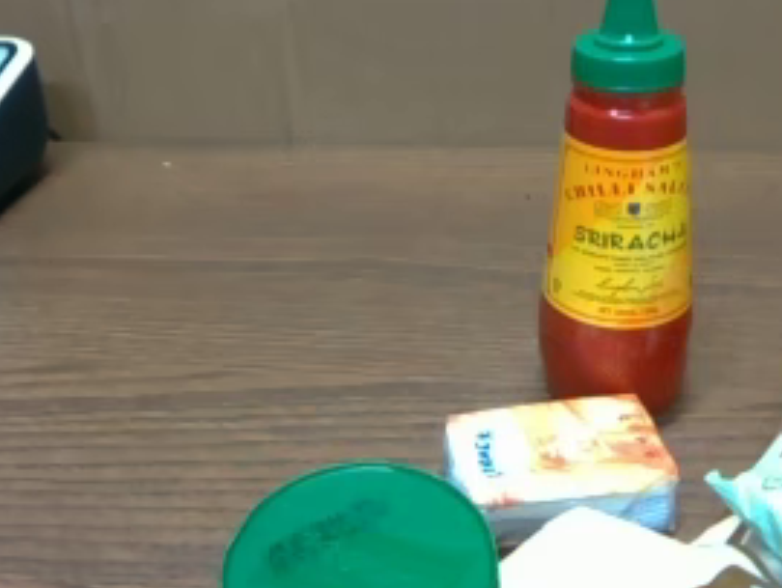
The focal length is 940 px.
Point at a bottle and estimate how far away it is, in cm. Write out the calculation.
Pixel: (618, 262)
Edges: (560, 173), (686, 190)
Apparent size = sqrt((686 - 560)^2 + (190 - 173)^2) = 127 px
Physical size: about 4.7 cm
Distance = focal length * physical size / apparent size = 940 * 4.7 / 127 = 34.8 cm
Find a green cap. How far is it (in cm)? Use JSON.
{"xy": [360, 569], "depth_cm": 21.7}
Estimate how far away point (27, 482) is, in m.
0.365
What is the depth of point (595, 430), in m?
0.340
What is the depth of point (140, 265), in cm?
51.3
